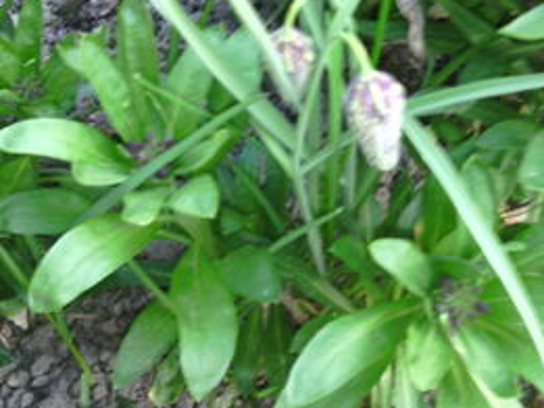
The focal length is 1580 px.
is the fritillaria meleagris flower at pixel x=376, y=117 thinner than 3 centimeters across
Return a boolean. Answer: True
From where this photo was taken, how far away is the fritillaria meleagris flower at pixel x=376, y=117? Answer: The distance from the camera to the fritillaria meleagris flower at pixel x=376, y=117 is 41.0 centimeters.
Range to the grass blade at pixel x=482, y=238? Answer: The grass blade at pixel x=482, y=238 appears at a camera distance of 45.7 centimeters.
